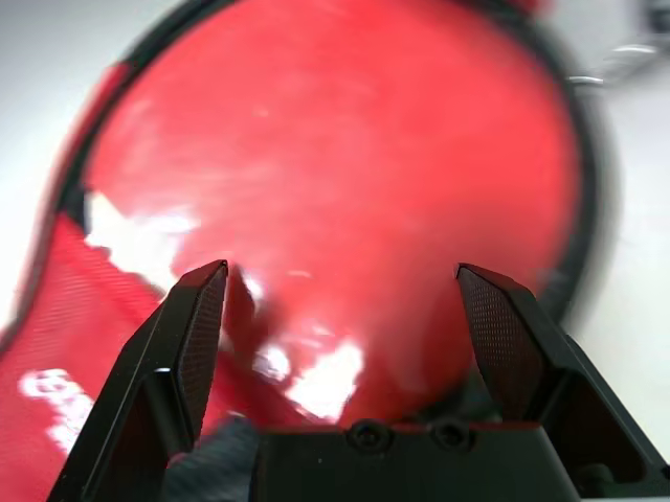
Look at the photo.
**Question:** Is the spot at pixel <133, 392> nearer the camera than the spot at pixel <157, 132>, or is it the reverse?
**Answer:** The spot at pixel <133, 392>.

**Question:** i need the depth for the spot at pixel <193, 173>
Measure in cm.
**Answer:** 15.4 centimetres.

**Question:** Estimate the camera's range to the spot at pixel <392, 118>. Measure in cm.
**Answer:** 15.7 centimetres.

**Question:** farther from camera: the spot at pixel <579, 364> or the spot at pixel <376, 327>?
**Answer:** The spot at pixel <376, 327>.

